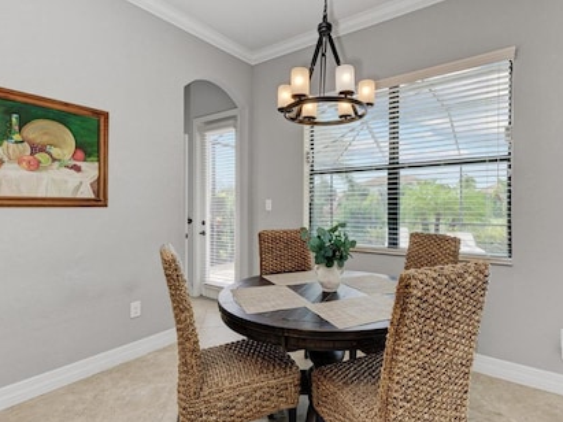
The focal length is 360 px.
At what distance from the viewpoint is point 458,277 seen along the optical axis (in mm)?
1053

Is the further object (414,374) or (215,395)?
(215,395)

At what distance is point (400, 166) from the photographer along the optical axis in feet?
9.47

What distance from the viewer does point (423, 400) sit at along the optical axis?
44.7 inches

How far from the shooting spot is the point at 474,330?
1.15 meters

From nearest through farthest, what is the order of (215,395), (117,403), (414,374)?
1. (414,374)
2. (215,395)
3. (117,403)

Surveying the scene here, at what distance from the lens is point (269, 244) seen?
2.48 meters

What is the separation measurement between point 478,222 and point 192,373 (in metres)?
2.14

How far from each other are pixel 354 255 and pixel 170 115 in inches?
78.4

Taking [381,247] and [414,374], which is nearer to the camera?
[414,374]

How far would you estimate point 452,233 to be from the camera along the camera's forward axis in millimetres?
2595

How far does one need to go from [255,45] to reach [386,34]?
1.37 metres

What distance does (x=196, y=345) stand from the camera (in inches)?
56.4

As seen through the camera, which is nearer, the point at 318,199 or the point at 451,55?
the point at 451,55

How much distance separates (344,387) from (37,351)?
79.4 inches

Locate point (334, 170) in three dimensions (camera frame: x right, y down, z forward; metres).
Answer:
(0.52, -0.39, 3.33)

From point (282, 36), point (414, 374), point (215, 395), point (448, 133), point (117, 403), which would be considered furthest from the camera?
point (282, 36)

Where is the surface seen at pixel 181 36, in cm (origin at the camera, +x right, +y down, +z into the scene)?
(-86, -154, 317)

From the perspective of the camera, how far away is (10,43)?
2214 millimetres

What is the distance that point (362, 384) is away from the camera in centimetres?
140

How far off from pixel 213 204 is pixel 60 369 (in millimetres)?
2333

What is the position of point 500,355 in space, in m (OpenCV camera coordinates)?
(1.52, 0.99, 2.37)

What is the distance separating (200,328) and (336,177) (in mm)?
1914
